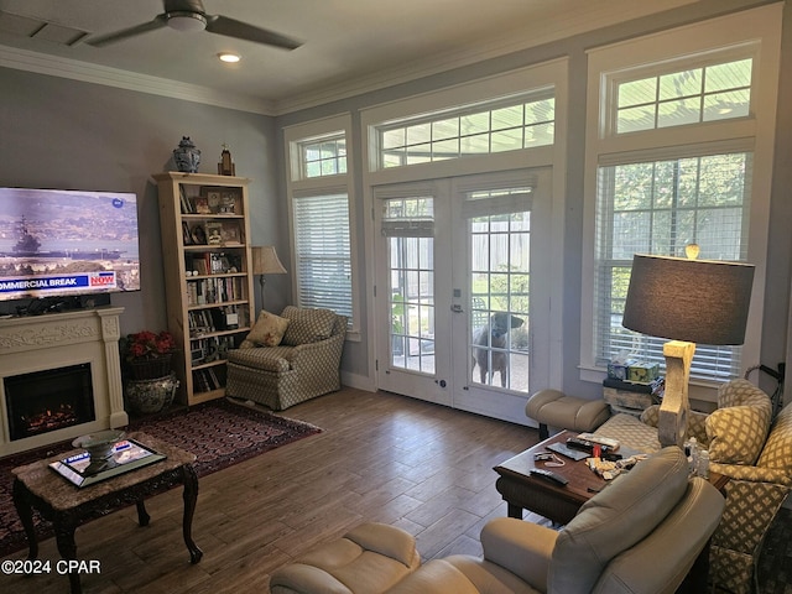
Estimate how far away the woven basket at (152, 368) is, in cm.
453.5
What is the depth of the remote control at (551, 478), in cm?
215.5
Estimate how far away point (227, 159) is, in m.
5.184
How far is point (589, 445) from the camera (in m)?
2.457
